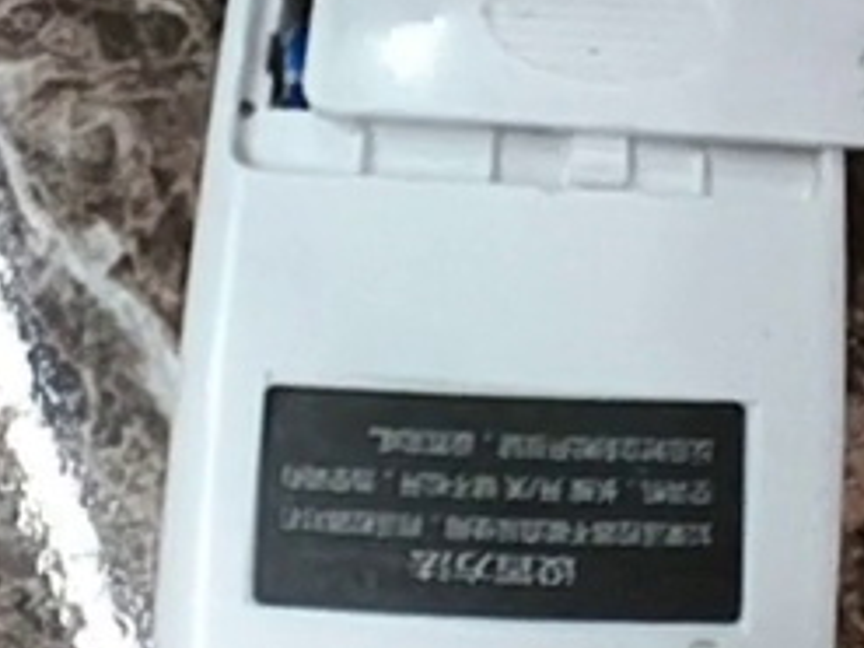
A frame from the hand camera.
The maximum extent of the black label seen at x=400, y=502 is roughly 0.037 metres.
Width-wise, the black label seen at x=400, y=502 comes in at 0.016 metres.
